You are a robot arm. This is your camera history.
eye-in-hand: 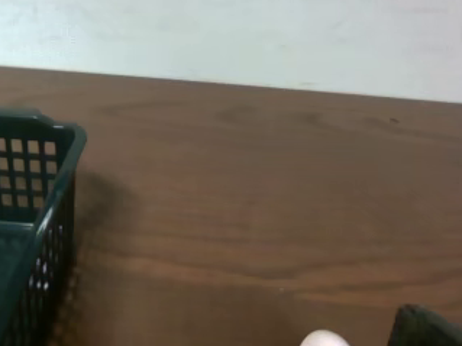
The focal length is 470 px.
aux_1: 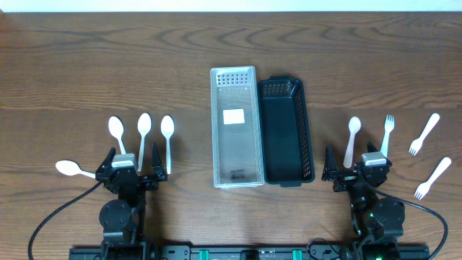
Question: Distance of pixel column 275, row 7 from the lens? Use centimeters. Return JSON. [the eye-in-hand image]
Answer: {"result_cm": 54.3}

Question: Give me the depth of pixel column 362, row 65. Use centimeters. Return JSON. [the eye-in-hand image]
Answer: {"result_cm": 58.5}

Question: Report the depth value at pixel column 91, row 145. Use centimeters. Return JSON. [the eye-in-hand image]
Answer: {"result_cm": 45.3}

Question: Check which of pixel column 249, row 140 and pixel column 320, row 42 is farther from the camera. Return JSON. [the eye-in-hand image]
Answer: {"result": "pixel column 320, row 42"}

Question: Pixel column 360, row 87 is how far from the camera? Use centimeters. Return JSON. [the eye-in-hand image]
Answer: {"result_cm": 60.2}

